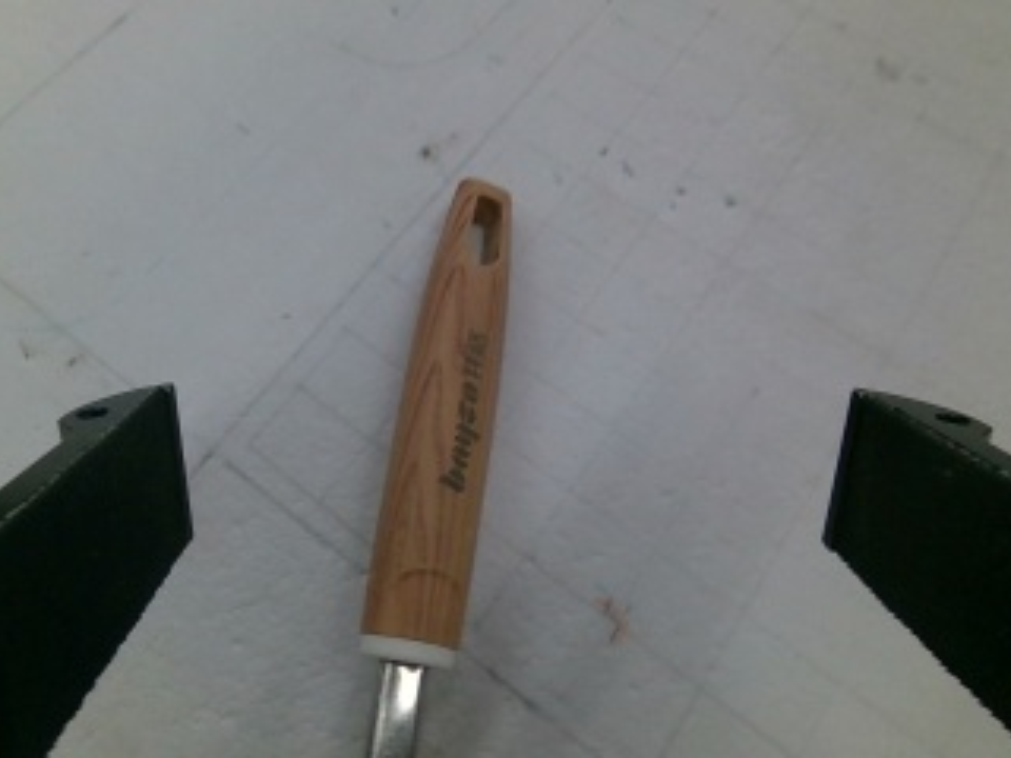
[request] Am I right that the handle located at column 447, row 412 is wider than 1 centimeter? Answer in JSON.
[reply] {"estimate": true}
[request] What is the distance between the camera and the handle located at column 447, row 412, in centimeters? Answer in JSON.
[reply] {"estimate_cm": 15.4}
